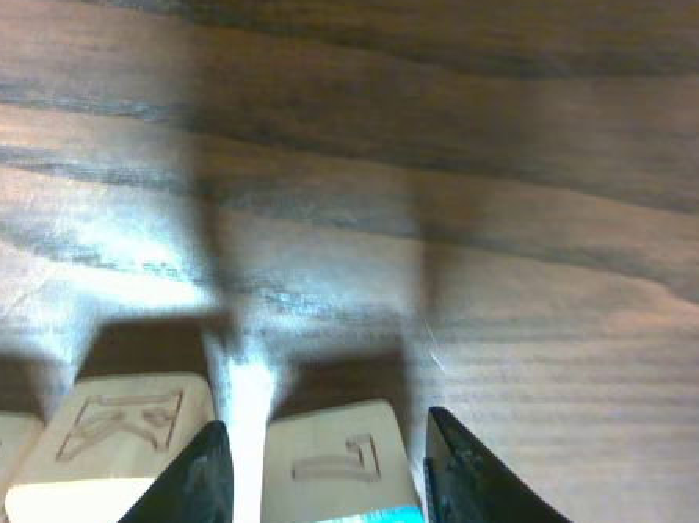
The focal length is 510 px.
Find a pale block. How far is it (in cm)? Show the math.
Pixel: (336, 453)
Endpoints: (263, 476), (405, 452)
Size in pixels = sqrt((405 - 263)^2 + (476 - 452)^2) = 144 px
Actual size: about 2.8 cm
Depth = focal length * actual size / size in pixels = 510 * 2.8 / 144 = 9.9 cm
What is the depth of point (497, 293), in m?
0.107
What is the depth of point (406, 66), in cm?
8.8
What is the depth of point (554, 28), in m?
0.087
